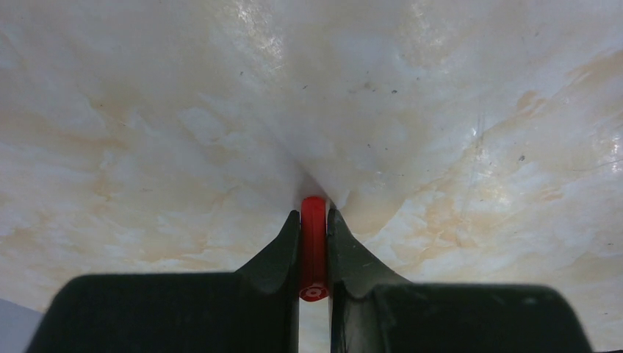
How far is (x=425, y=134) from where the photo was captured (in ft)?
0.37

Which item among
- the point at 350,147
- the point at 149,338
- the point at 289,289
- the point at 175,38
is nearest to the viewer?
the point at 149,338

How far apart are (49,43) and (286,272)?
10.3cm

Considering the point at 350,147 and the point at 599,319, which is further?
the point at 599,319

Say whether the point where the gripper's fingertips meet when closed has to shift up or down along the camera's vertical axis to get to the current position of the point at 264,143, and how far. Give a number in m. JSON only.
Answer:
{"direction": "up", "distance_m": 0.032}

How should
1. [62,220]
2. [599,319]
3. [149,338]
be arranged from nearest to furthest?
[149,338], [62,220], [599,319]

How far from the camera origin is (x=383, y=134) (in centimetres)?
11.4

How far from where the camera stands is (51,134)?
127 millimetres

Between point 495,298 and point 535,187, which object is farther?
point 535,187

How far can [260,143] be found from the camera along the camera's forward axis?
122 mm

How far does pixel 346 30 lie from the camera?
89 mm

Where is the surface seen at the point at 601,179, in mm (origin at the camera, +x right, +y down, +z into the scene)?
(110, 1, 121)

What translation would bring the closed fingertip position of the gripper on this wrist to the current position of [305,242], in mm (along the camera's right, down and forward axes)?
(-4, 6, -26)

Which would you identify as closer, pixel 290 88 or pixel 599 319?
pixel 290 88

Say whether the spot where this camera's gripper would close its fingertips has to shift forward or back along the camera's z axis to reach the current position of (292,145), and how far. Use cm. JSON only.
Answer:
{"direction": "back", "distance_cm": 2.8}

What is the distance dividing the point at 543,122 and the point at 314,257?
92 millimetres

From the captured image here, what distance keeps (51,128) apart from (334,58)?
116 millimetres

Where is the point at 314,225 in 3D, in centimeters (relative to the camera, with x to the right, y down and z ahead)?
(-0.1, 2.0, 13.0)

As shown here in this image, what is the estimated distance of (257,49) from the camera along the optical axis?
9.5 centimetres

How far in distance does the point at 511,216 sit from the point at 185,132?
0.14 m

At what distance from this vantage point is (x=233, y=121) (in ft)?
0.38

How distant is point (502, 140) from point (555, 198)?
0.04 m

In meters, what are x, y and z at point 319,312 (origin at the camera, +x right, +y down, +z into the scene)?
(0.002, 0.102, 0.236)

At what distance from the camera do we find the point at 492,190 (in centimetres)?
13.0

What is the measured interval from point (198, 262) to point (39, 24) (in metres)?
0.14

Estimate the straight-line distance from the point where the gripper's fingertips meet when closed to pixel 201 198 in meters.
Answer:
0.06

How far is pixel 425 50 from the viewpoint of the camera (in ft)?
0.30
